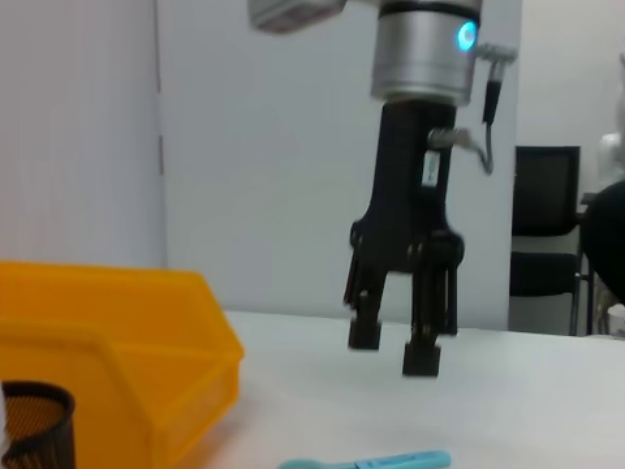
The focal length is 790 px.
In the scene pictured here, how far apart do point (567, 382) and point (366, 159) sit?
31.3 centimetres

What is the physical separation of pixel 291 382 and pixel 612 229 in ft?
2.246

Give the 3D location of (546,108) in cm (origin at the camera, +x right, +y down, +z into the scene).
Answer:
(76.2, -41.1, 260.6)

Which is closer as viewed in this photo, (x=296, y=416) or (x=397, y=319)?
(x=296, y=416)

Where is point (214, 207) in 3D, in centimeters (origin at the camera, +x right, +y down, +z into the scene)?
(-11.5, -3.1, 92.8)

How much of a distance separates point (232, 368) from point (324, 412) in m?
0.099

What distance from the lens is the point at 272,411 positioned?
645mm

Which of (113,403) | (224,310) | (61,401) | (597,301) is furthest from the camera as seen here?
(597,301)

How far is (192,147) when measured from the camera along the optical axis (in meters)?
0.922

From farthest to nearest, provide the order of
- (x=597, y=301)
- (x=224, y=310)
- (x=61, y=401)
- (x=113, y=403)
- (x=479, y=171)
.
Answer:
1. (x=597, y=301)
2. (x=224, y=310)
3. (x=479, y=171)
4. (x=113, y=403)
5. (x=61, y=401)

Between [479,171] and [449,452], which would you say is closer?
[449,452]

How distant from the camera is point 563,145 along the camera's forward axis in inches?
102.69

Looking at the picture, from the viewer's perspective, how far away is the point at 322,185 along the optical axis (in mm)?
884

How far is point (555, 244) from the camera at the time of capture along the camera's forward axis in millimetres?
2697

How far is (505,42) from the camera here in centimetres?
79.7

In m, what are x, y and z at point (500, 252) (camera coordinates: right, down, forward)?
(0.199, 0.019, 0.843)

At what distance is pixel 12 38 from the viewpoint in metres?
0.664

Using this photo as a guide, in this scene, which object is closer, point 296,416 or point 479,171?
point 296,416

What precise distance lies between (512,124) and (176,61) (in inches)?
15.01

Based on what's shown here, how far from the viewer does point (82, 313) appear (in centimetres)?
62.7

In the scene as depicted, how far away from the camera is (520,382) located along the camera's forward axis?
697 millimetres

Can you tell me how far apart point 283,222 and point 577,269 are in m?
1.863

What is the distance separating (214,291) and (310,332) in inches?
6.39
